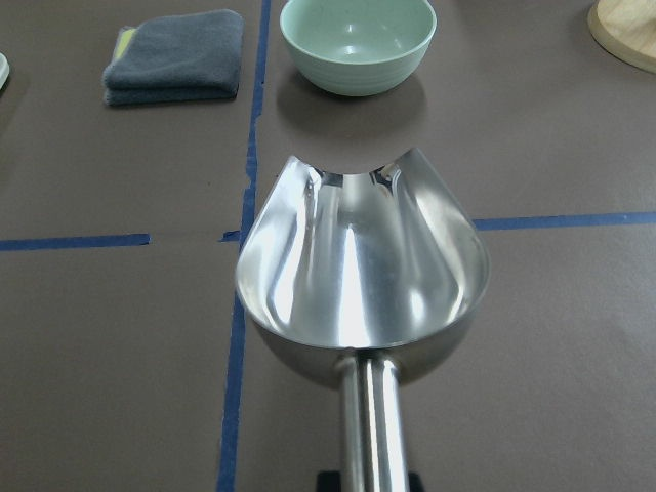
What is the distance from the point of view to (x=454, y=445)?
0.267m

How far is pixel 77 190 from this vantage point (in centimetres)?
38.2

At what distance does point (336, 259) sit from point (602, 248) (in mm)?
230

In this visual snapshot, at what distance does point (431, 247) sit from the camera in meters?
0.223

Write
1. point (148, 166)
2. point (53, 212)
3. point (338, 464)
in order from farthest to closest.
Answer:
point (148, 166)
point (53, 212)
point (338, 464)

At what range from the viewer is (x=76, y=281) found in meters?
0.334

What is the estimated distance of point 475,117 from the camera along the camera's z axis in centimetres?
41.9

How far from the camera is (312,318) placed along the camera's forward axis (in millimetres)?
188

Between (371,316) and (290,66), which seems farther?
(290,66)

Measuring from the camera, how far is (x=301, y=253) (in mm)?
211

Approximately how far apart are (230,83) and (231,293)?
211 millimetres

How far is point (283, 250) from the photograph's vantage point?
20.9 centimetres

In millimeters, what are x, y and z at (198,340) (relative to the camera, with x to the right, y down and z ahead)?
(-85, 62, 307)

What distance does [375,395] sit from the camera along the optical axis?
0.453ft

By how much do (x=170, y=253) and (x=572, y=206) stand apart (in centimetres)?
30.4

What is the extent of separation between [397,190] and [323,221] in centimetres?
4.2

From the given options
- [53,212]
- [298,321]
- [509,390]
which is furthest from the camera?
[53,212]

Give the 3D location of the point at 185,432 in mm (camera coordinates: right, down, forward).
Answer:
(-84, 109, 275)

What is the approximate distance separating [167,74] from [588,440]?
428 millimetres

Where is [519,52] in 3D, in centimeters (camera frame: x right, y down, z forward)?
(18.9, -19.1, 47.1)

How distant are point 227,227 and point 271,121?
0.391 feet

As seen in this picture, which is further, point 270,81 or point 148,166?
point 270,81
